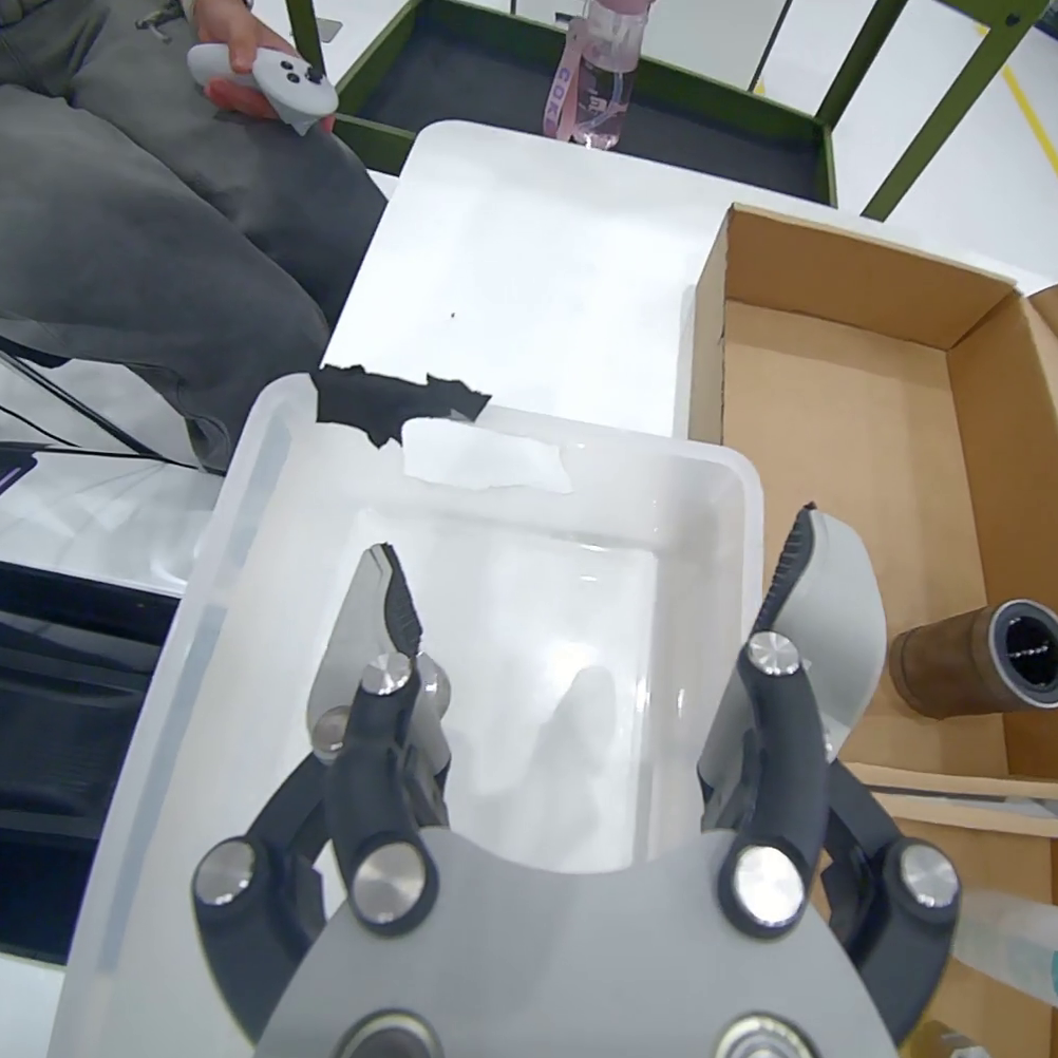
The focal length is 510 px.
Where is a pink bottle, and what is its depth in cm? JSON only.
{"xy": [592, 82], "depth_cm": 62.6}
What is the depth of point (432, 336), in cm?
32.1
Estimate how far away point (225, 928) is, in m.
0.06
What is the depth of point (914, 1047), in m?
0.21
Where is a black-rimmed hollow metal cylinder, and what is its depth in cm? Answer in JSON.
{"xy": [1034, 663], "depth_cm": 23.5}
